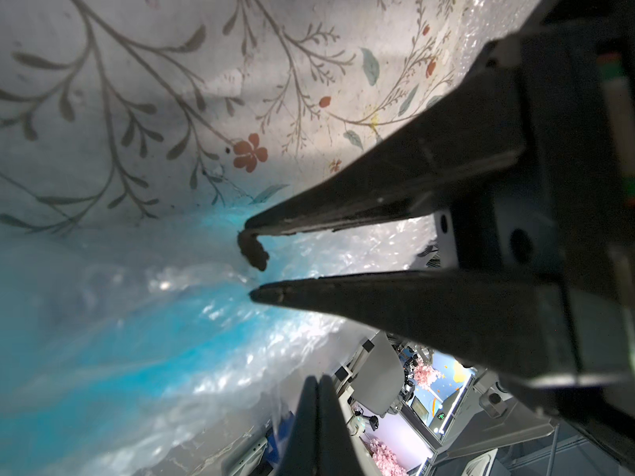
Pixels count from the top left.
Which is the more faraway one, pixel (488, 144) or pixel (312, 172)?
Pixel (312, 172).

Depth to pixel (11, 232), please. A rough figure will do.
8cm.

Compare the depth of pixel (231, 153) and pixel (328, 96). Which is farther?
Pixel (328, 96).

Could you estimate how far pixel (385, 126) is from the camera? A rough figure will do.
20cm.

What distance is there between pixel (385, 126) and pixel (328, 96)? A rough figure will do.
7cm.

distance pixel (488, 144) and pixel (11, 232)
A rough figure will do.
13cm.

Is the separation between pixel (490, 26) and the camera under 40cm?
Yes.

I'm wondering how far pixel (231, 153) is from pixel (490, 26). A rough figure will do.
24cm.

